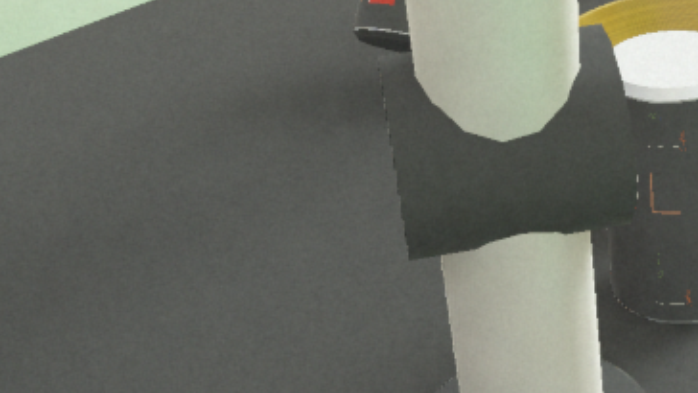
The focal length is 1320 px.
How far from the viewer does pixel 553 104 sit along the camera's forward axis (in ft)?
1.347

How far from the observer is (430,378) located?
0.595 meters

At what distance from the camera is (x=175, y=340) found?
65.3 centimetres

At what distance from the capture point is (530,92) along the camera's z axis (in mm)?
402

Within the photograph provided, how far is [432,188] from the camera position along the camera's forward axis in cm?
41.7

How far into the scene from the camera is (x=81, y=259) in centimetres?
73.2
